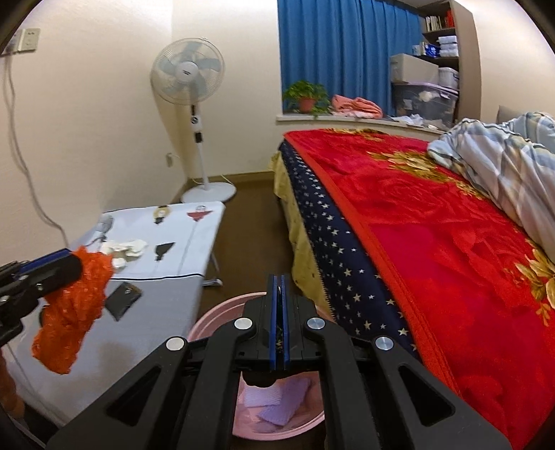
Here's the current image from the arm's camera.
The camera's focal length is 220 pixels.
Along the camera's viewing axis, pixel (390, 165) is 540 mm out.
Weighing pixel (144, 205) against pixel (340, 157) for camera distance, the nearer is pixel (340, 157).
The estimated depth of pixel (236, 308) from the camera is 359 mm.
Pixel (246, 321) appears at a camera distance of 79 mm.
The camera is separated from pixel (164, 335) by 285 mm.
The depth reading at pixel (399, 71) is 1567 mm.
